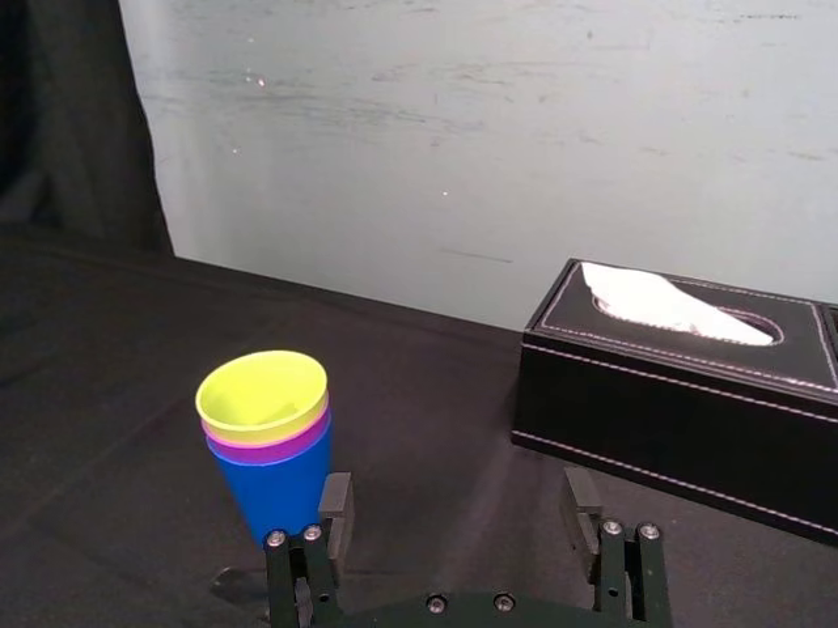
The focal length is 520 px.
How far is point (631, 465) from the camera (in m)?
0.33
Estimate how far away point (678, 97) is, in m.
0.56
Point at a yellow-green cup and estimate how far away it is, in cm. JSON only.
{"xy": [259, 398], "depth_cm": 28.9}
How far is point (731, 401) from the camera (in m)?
0.28
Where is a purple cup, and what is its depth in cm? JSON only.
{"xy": [280, 450], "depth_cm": 24.2}
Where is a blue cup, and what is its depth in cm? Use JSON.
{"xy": [278, 493], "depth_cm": 25.7}
